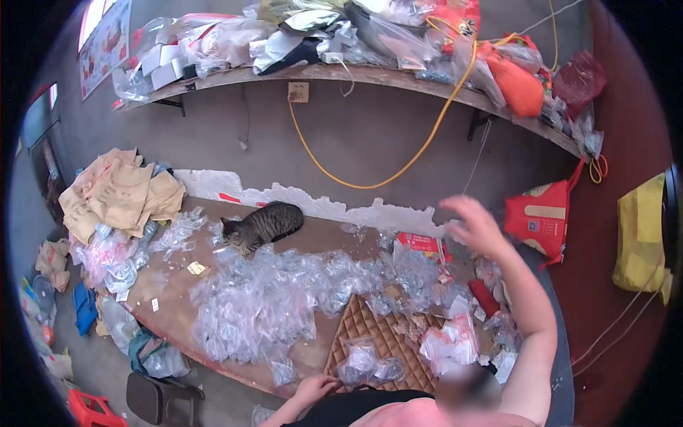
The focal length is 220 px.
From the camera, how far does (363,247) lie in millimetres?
1039

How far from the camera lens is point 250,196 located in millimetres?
1179

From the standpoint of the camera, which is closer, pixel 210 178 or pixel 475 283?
pixel 475 283

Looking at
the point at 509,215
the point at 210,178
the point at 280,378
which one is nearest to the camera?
the point at 280,378

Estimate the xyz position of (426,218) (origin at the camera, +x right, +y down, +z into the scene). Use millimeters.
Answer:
(411, 2, 1061)

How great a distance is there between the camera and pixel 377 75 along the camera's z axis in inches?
17.83

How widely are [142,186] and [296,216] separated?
3.711ft

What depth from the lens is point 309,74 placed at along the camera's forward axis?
0.477m

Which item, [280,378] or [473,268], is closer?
[280,378]

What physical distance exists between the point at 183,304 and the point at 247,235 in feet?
1.515

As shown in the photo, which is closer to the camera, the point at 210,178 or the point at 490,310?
the point at 490,310

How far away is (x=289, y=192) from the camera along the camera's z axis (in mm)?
1107

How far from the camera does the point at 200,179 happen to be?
1.157 meters

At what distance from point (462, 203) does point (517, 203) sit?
54.2 cm

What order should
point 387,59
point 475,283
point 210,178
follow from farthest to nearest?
point 210,178 > point 475,283 > point 387,59

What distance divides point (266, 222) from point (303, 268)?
0.297 m

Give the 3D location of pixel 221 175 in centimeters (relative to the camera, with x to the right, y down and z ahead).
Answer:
(-72.1, -24.8, 111.2)

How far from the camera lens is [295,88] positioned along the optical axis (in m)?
0.759

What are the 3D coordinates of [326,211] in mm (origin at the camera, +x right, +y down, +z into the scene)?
(-101, -36, 1146)

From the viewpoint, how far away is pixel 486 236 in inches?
13.19

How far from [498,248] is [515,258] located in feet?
0.129

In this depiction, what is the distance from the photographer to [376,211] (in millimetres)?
1107

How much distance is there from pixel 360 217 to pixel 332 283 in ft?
1.365
